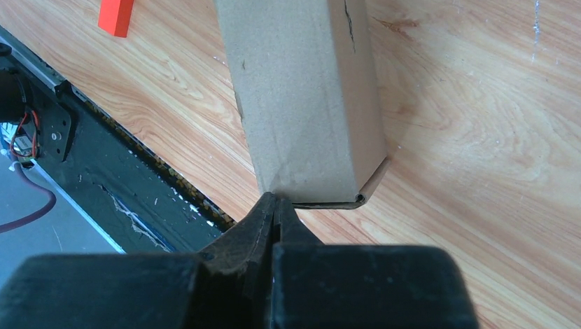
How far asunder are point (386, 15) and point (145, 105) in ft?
0.764

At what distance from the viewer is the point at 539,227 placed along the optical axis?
0.182 metres

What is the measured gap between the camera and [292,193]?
5.63 inches

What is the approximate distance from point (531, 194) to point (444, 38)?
10.9 centimetres

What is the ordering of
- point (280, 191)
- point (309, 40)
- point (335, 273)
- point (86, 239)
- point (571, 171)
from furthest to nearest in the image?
point (86, 239), point (571, 171), point (280, 191), point (309, 40), point (335, 273)

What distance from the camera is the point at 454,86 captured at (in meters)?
0.185

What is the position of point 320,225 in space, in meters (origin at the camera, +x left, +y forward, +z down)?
(-0.024, 0.243, 0.049)

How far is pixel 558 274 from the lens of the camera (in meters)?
0.184

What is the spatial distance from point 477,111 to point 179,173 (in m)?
0.254

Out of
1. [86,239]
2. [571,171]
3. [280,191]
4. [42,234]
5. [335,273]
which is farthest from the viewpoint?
[42,234]

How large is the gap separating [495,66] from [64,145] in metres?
0.428

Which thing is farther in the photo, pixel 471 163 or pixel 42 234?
pixel 42 234

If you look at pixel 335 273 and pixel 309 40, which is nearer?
pixel 335 273

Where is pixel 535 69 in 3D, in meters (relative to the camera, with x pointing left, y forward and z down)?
(-0.138, 0.168, -0.053)

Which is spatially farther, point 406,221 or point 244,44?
point 406,221

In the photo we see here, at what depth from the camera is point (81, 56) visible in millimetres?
320

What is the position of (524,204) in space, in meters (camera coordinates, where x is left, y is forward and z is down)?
(-0.143, 0.183, 0.024)

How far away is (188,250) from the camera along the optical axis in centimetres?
31.3

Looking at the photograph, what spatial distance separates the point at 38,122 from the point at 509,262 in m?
0.495

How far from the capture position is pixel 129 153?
320mm

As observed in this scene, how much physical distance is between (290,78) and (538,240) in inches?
7.18

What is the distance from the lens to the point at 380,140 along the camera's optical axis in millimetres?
193

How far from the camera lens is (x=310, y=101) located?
0.129 metres
